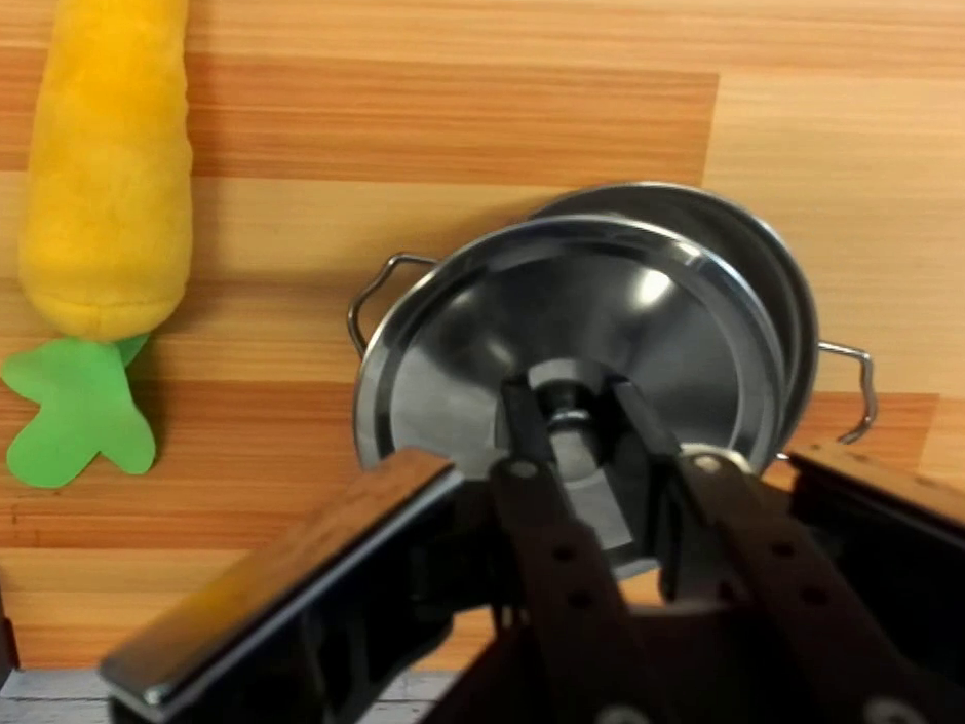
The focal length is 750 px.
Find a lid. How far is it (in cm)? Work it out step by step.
Location: (573, 294)
Edges: (368, 347), (777, 341)
Size in pixels = √((777 - 368)² + (347 - 341)²) = 409 px
Physical size ≈ 9.8 cm
Distance = focal length · physical size / size in pixels = 750 · 9.8 / 409 = 18.0 cm
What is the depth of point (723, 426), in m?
0.188
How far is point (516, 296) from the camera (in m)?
0.175
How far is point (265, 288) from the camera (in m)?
0.223
